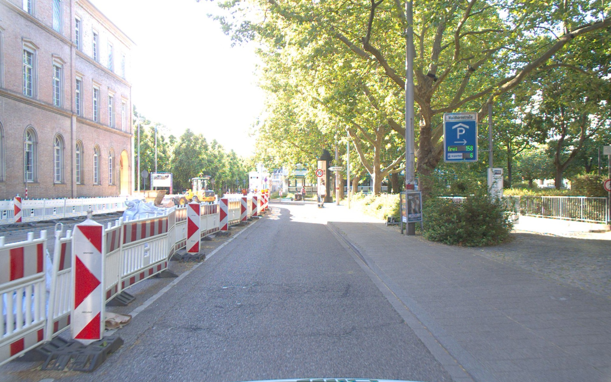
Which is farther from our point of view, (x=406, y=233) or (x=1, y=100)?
(x=1, y=100)

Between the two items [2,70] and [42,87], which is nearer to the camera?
[2,70]

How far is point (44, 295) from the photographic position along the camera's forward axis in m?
4.68

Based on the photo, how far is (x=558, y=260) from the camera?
10314 mm

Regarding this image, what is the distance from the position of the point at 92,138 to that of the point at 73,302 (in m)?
33.4

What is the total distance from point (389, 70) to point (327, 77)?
817cm

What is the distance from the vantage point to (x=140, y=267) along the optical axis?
765cm

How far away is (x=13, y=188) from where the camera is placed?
2516 cm

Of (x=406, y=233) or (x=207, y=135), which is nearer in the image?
(x=406, y=233)

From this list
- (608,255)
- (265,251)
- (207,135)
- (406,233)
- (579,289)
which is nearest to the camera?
(579,289)

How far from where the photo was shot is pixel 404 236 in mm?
15117

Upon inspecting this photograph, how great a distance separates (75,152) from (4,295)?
30.7m

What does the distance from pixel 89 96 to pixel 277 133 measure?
1011 inches

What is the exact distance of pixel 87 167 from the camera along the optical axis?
34.8 meters

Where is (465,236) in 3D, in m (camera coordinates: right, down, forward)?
(3.87, 1.15, 12.84)

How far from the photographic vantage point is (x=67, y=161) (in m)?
31.1

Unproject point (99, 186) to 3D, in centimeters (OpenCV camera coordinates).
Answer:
(-1511, -8, 3672)

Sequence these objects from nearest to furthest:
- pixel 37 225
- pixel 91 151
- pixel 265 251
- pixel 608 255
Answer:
pixel 608 255, pixel 265 251, pixel 37 225, pixel 91 151

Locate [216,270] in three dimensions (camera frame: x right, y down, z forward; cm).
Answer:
(-183, 153, 999)

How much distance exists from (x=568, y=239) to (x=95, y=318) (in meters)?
13.7

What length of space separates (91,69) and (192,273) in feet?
101

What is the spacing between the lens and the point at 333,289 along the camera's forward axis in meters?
8.05

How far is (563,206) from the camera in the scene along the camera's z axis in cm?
2150
